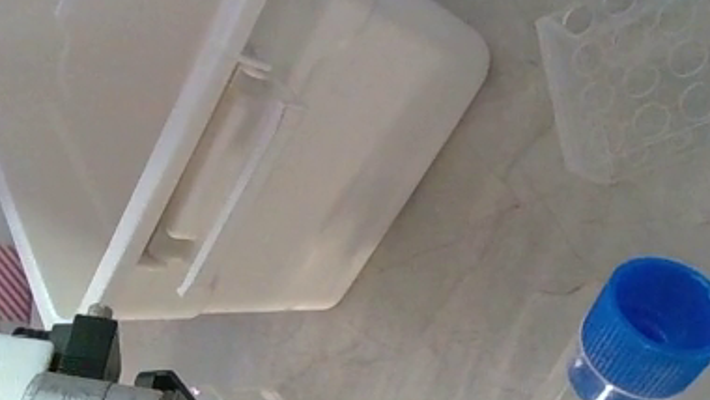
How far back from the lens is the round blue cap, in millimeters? Looks like 91 millimetres.
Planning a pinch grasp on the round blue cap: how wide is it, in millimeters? roughly 14 millimetres
